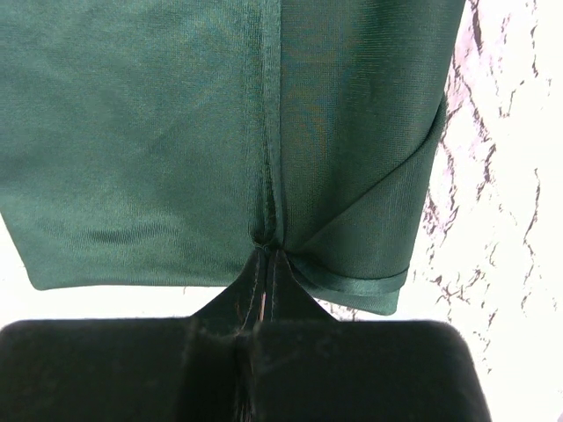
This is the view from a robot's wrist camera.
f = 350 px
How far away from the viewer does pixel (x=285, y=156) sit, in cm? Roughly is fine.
Around 13 cm.
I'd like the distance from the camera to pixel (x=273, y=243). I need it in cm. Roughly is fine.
Close to 14 cm.
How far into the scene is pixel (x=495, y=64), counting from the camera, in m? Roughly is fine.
It's 0.12 m away.
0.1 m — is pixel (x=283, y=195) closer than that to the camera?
No.
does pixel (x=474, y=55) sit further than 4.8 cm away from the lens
Yes.
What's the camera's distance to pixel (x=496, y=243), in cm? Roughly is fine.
It's 15 cm away.
